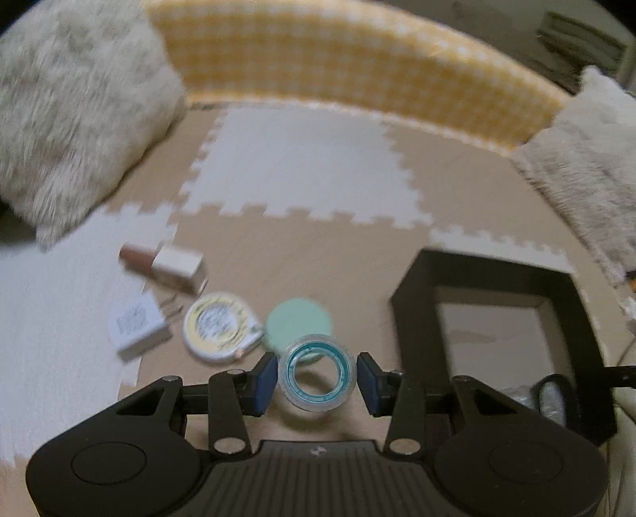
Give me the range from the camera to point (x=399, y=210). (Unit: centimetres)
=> 33.1 cm
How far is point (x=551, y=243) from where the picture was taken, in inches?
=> 14.6 in
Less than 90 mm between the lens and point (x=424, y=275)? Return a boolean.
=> false
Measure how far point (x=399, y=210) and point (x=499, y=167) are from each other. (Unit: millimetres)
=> 347 mm
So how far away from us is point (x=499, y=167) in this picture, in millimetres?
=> 481 mm
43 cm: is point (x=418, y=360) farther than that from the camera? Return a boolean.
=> false
